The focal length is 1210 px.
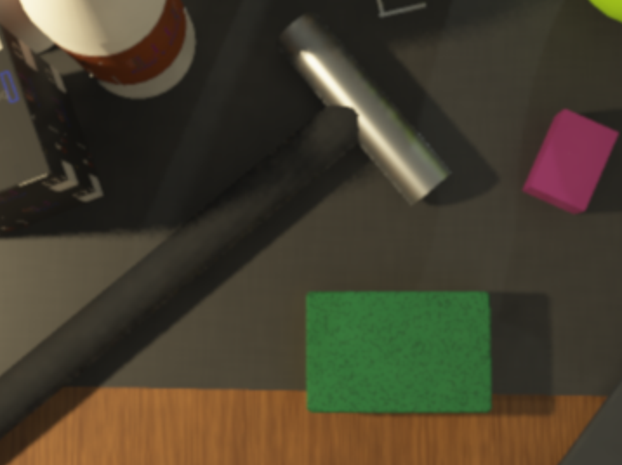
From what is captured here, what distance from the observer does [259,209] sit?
608 millimetres

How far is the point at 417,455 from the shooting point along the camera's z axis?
625 mm

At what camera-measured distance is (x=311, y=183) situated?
632 millimetres

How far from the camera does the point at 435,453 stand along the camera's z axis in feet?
2.05

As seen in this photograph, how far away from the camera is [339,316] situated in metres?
0.60

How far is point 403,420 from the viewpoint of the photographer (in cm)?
62.6
